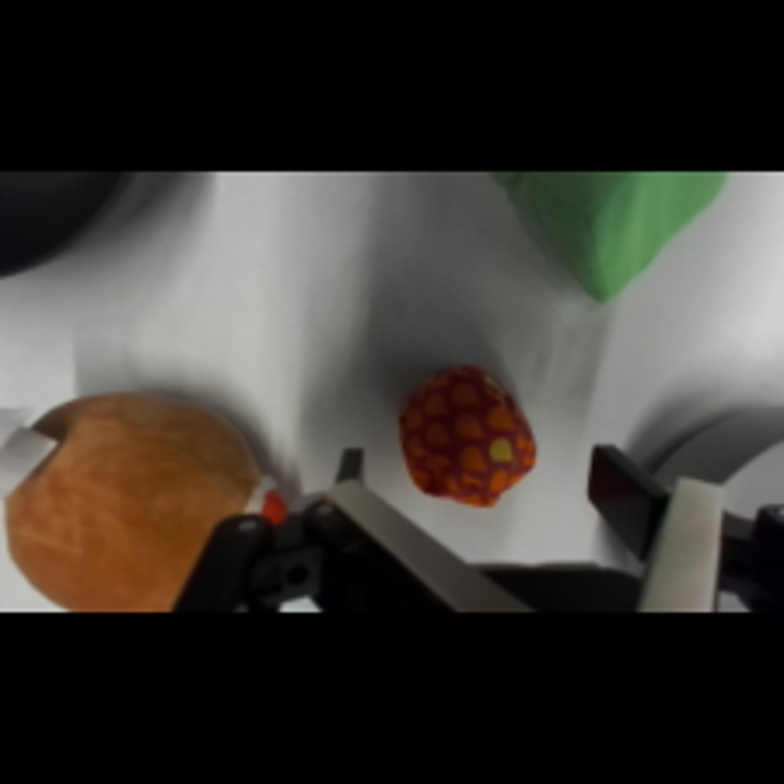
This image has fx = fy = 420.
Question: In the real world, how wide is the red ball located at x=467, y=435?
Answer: 6 centimeters

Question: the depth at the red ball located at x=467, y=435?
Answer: 19 centimeters

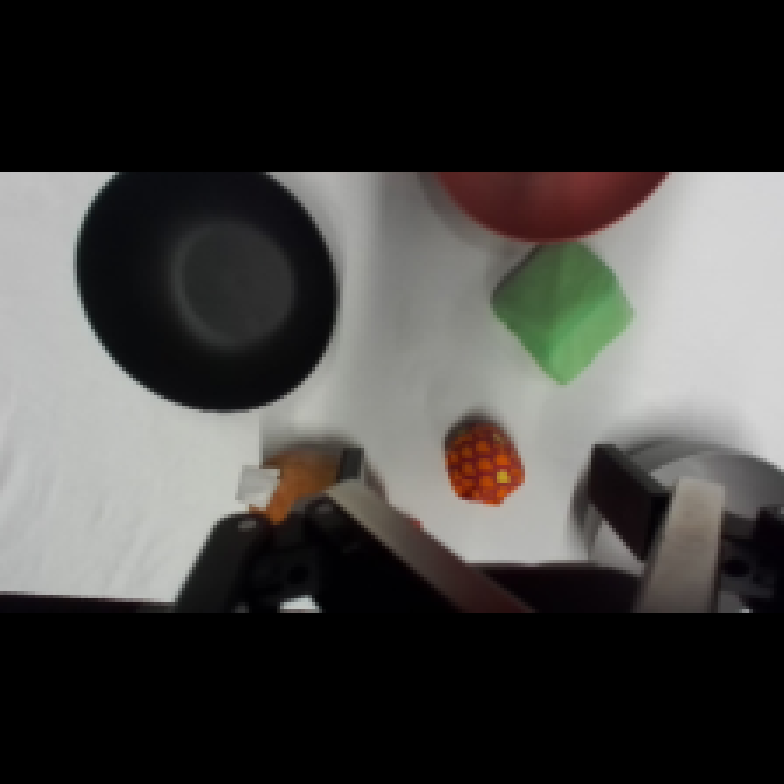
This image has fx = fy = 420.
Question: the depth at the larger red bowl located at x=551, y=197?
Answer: 33 centimeters

